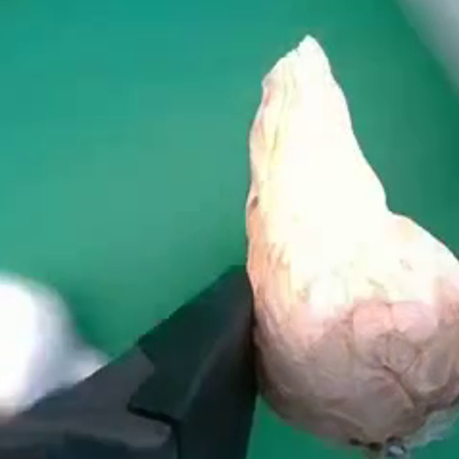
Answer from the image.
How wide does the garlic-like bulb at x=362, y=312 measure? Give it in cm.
3
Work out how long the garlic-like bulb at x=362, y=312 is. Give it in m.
0.06
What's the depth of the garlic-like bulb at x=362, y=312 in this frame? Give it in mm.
87
